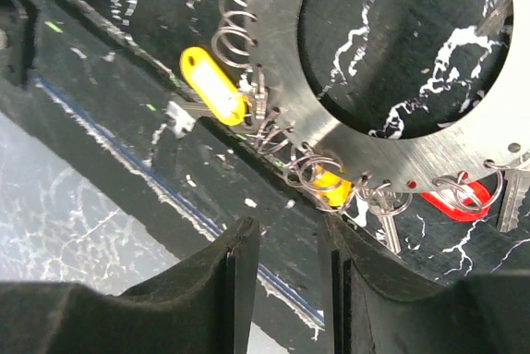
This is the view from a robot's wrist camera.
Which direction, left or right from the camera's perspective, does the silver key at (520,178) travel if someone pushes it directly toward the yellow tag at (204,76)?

Left

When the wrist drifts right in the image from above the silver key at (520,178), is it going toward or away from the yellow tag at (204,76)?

Away from

